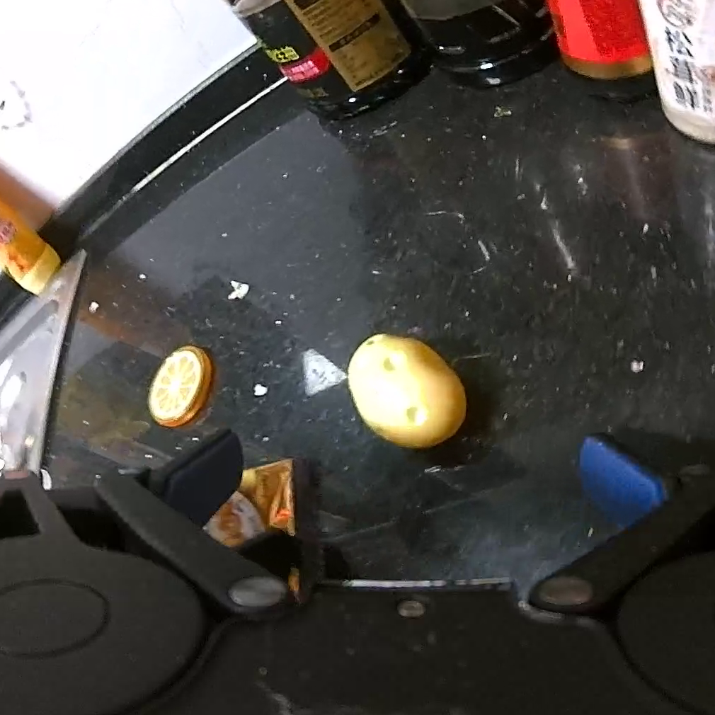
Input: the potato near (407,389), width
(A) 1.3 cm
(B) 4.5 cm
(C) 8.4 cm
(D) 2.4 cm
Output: (B) 4.5 cm
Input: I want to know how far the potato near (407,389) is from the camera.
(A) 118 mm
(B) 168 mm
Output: (B) 168 mm
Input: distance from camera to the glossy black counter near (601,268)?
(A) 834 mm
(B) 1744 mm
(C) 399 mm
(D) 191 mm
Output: (D) 191 mm
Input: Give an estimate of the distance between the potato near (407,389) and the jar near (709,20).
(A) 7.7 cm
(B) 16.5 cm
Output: (B) 16.5 cm
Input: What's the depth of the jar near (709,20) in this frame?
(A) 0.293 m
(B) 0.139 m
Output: (B) 0.139 m
